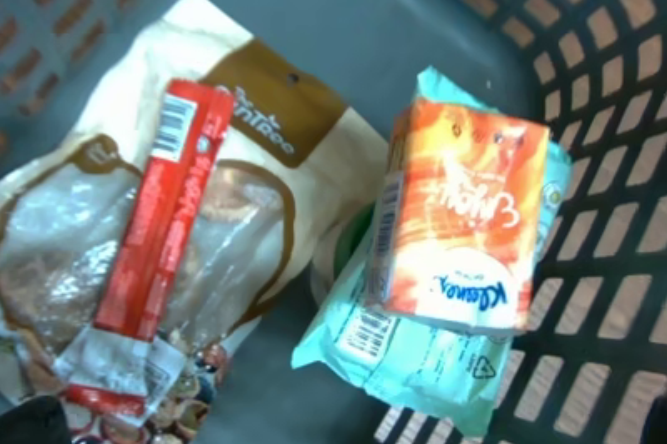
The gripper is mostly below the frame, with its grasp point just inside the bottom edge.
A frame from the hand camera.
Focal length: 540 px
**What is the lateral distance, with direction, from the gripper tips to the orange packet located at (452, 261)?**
3.7cm right.

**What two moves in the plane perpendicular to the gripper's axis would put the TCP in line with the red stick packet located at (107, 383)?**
10.5cm left, 9.2cm down.

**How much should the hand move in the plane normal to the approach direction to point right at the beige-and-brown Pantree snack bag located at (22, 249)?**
14.7cm left, 4.2cm down.

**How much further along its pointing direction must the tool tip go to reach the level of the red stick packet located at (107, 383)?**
11.5cm.

